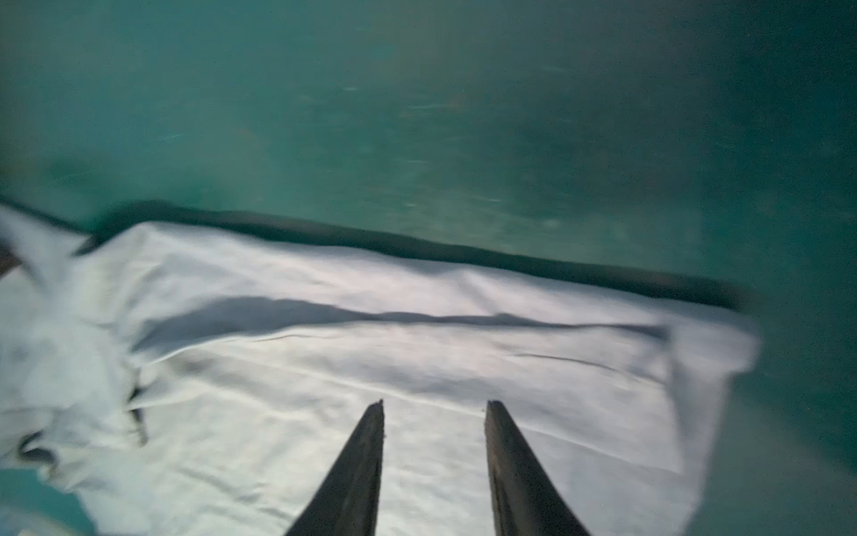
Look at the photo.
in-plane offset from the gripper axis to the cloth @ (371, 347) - 1.3 inches left, then 1.5 inches down
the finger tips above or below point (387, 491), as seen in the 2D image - above
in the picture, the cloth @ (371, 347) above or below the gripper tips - above
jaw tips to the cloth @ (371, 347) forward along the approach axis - 2.8 inches
